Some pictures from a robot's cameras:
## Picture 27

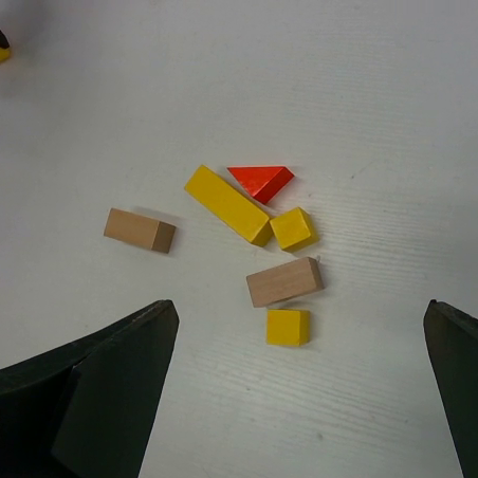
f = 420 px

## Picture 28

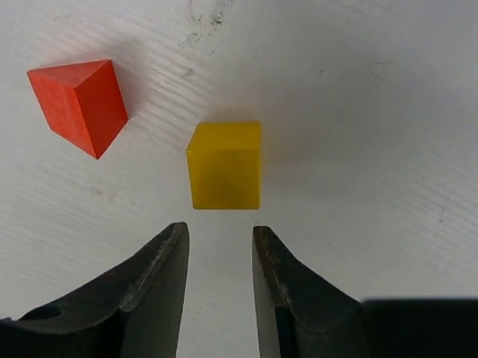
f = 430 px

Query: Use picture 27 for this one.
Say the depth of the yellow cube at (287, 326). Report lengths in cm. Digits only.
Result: 29.4
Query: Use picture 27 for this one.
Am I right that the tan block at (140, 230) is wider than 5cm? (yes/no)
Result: No.
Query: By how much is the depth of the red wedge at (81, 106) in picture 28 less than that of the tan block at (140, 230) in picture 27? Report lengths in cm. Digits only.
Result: 20.3
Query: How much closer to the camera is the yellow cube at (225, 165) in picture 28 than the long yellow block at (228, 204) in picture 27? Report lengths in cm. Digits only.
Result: 17.2
